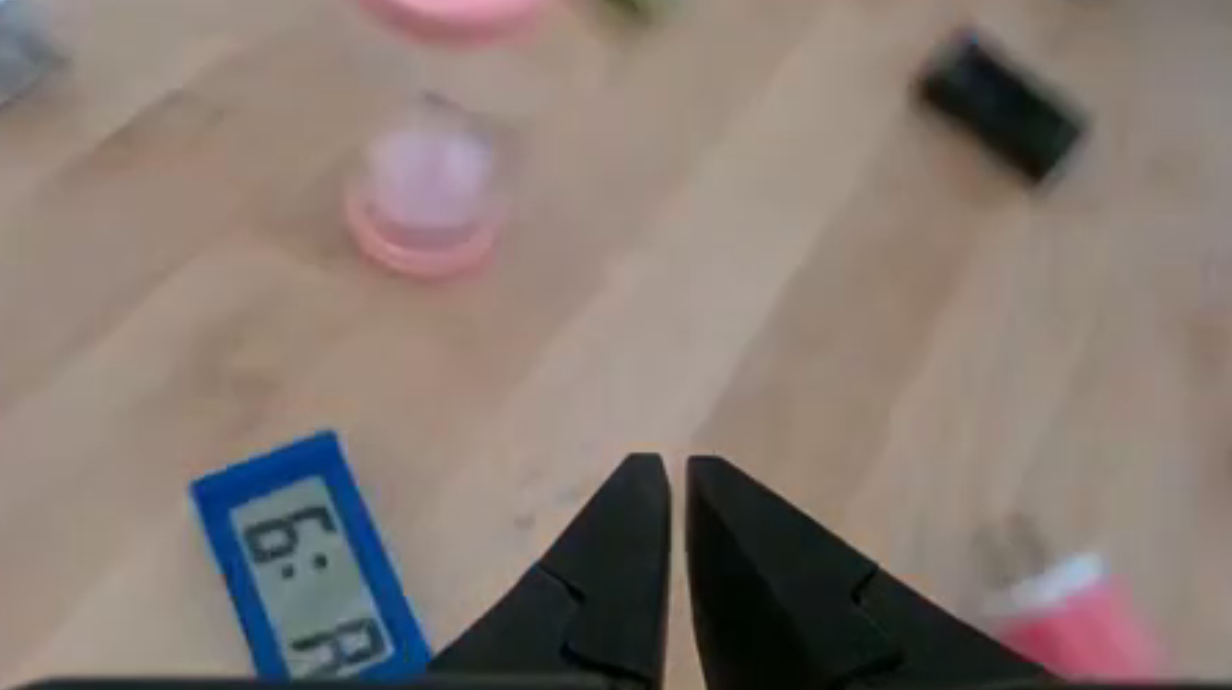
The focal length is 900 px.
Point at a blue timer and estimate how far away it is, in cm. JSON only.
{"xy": [310, 556], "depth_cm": 20.2}
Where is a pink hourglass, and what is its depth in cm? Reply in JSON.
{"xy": [432, 73], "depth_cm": 29.4}
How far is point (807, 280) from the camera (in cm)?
28.4
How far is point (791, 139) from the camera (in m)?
0.314
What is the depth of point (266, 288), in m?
0.244
